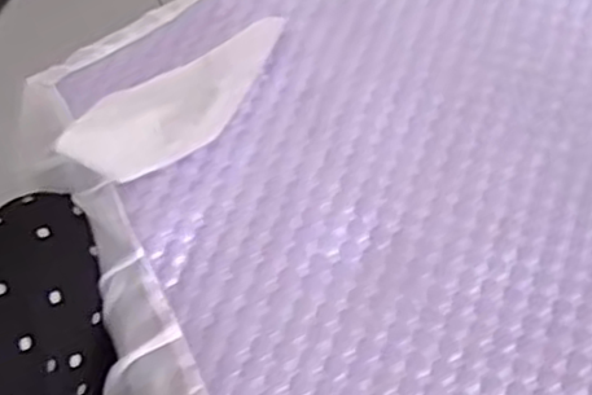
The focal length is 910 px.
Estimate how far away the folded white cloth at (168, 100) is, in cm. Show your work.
Edges: (52, 148), (282, 33)
True size ~ 19.6 cm
Apparent size = sqrt((282 - 52)**2 + (148 - 33)**2) = 257 px
Depth = focal length * true size / apparent size = 910 * 19.6 / 257 = 69.4 cm
